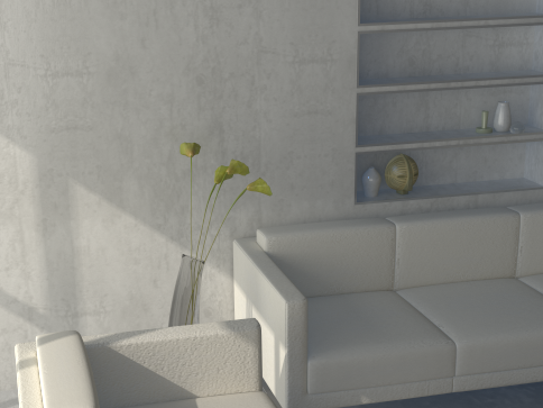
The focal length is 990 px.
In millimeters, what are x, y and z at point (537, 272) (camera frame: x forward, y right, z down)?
(4420, 1167, 303)

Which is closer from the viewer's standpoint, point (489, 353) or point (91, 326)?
point (489, 353)

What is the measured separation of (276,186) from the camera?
424 cm

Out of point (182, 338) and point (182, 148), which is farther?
point (182, 148)

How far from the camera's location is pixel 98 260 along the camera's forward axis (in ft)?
13.5

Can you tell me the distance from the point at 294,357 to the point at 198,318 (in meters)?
0.46

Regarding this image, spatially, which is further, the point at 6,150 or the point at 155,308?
the point at 155,308

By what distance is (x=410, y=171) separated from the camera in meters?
4.45

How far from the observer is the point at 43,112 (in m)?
3.91

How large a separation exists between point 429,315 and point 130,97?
1.47 metres

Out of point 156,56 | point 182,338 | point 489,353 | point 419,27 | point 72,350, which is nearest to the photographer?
point 72,350

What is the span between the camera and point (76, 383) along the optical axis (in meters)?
2.67

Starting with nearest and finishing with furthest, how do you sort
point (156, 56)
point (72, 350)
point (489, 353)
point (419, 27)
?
1. point (72, 350)
2. point (489, 353)
3. point (156, 56)
4. point (419, 27)

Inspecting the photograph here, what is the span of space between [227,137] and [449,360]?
4.18 ft

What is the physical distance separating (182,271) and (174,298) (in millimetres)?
110

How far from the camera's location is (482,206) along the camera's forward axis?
4531 millimetres

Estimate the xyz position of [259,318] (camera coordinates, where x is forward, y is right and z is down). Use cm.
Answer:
(386, -5, 45)

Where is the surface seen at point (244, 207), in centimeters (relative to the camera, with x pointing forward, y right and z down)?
(423, -12, 2)

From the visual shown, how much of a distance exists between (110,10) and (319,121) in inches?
38.4

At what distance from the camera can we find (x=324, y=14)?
412 cm

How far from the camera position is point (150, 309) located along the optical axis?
423cm

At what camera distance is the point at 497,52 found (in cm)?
460

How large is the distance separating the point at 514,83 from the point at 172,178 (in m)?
1.55
